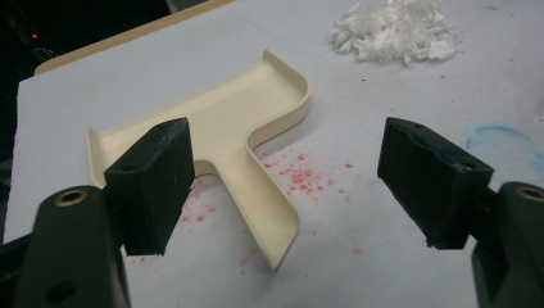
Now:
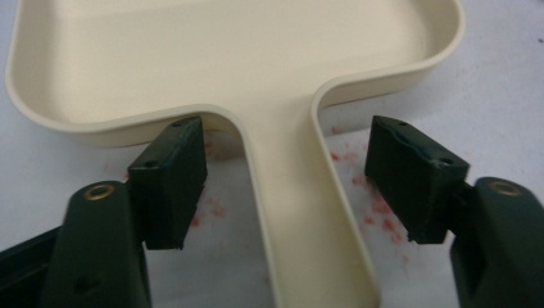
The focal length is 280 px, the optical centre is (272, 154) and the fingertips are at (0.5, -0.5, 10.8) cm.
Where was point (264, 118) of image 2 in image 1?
[227, 160]
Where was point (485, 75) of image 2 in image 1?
[339, 103]
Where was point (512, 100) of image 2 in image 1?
[355, 111]
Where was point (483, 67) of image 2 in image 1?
[337, 100]
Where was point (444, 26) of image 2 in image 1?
[304, 88]
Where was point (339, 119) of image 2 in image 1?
[266, 148]
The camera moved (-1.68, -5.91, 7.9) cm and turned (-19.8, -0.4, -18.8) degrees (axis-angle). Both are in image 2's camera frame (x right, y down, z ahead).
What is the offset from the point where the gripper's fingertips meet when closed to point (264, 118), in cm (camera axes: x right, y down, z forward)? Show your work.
Match in image 1: (227, 160)
Lens distortion: small
With the camera's turn undone = (227, 160) rotated by (19.8, 0.4, 18.8) degrees = (243, 46)
Parallax in y = 46 − 118 = -72 px
Pixels from centre = 46 − 154 = -108 px
Depth = (focal length × move down − pixels from centre × move ahead) / parallax = (280 × (-5.91) − (-108) × 7.9) / (-72) = (-1654.8 − (-853.2)) / (-72) = -801.6 / (-72) = 11.1 cm
Right of the camera = (x − centre x) × depth / focal length = (264 − 272) × 11.1 / 280 = -0.3 cm
Down from the camera = (y − centre y) × depth / focal length = (118 − 154) × 11.1 / 280 = -1.4 cm
From the fingertips = (right, down, depth) − fingertips = (-0.3, -1.4, 11.1) − (0.5, -0.5, 10.8) = (-0.8, -0.9, 0.3) cm
Would the fingertips close on that exact spot? maybe
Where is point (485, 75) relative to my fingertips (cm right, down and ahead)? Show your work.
Match in image 1: (339, 103)
Lens distortion: small
With the camera's turn undone = (339, 103) rotated by (19.8, 0.4, 18.8) degrees = (381, 23)
Parallax in x = 381 − 485 = -104 px
Pixels from centre = 381 − 272 = 109 px
Depth = (focal length × move right − pixels from centre × move ahead) / parallax = (280 × (-1.68) − 109 × 7.9) / (-104) = (-470.4 − 861.1) / (-104) = -1331.5 / (-104) = 12.8 cm
Right of the camera ≈ 9.9 cm
Down from the camera ≈ -3.7 cm
From the fingertips = (right, down, depth) − fingertips = (9.9, -3.7, 12.8) − (0.5, -0.5, 10.8) = (9.4, -3.2, 2.0) cm
Would the fingertips close on that exact spot? no
